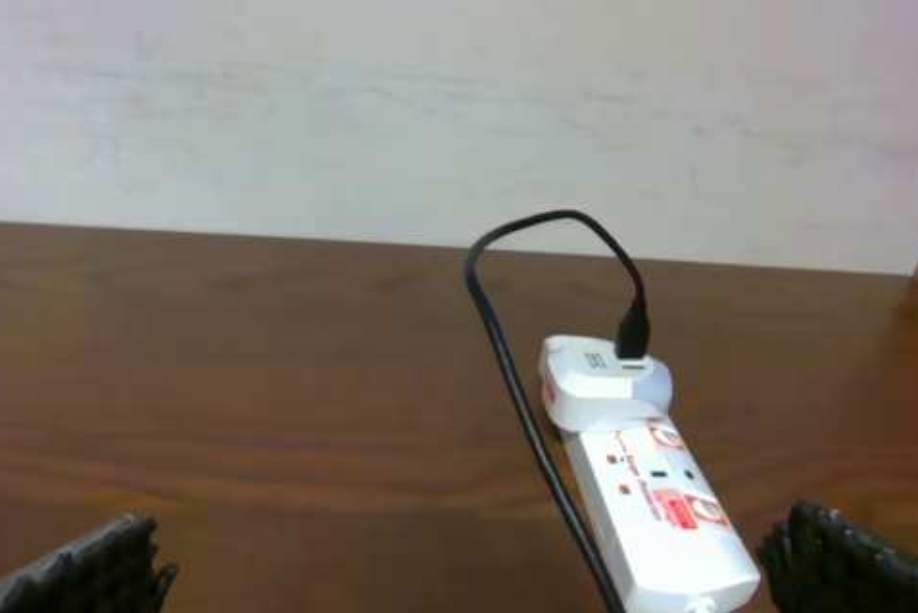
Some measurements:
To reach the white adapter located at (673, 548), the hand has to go right.
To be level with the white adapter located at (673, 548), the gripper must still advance fifteen centimetres.
